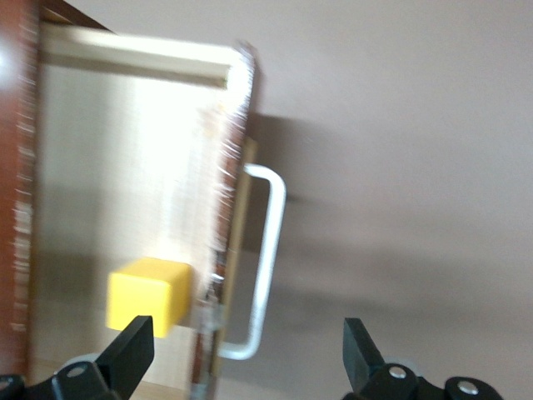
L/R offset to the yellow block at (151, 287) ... left by 84 mm
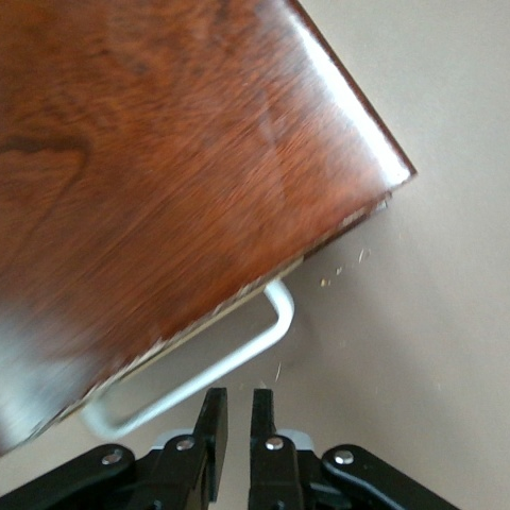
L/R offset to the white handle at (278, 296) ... right by 20 mm
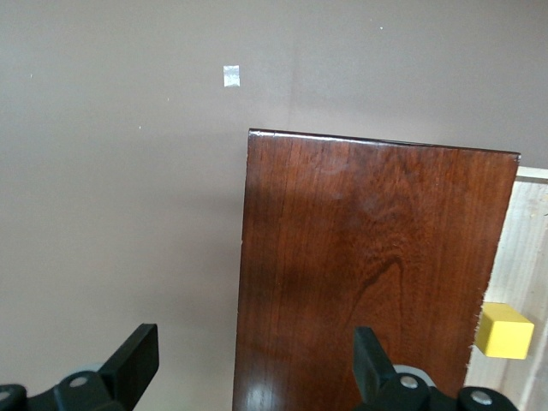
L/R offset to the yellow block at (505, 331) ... right by 280 mm
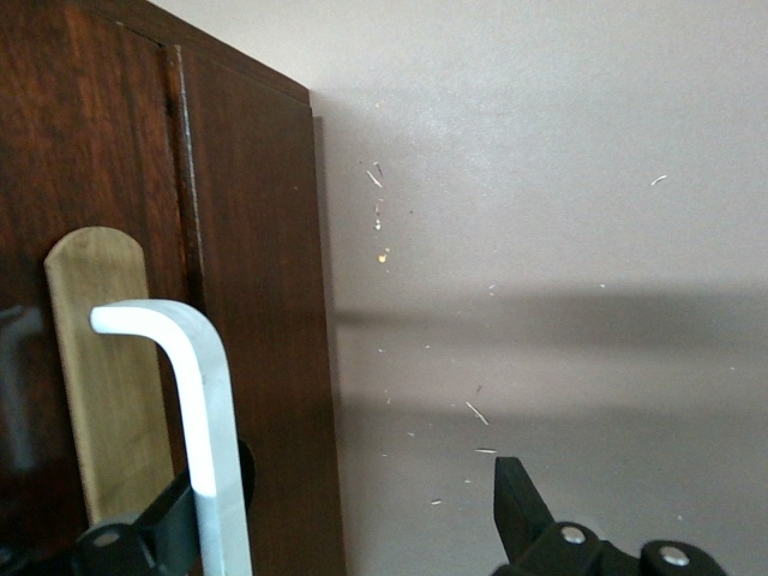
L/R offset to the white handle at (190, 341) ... left by 41 mm
